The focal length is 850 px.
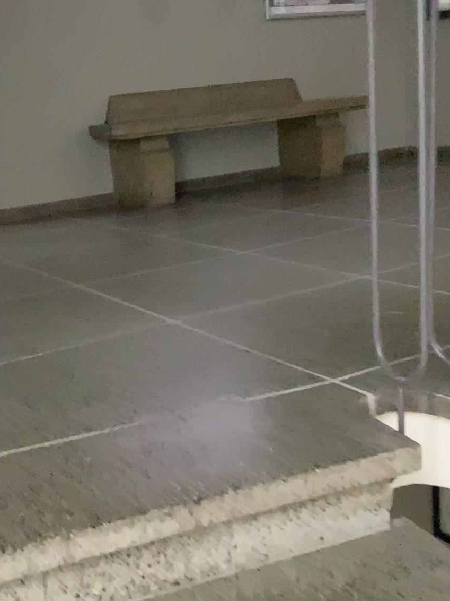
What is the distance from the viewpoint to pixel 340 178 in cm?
502

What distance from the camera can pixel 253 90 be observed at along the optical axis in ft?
16.6

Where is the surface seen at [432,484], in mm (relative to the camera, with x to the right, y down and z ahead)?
(419, 373, 1724)

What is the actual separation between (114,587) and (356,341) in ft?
3.20

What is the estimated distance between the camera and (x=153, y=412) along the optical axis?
1.67m

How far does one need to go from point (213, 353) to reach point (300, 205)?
232 centimetres

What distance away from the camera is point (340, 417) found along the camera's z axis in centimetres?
159

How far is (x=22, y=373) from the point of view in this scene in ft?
6.51

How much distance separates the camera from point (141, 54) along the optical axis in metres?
5.02

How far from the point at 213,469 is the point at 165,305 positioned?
3.79 feet

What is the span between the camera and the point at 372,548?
4.70 ft

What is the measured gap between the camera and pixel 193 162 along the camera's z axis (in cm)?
500

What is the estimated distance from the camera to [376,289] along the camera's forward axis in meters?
2.40

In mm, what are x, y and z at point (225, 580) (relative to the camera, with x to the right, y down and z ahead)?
(1, 453, 1360)

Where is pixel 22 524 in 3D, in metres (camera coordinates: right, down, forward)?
(-0.31, 0.34, 1.26)
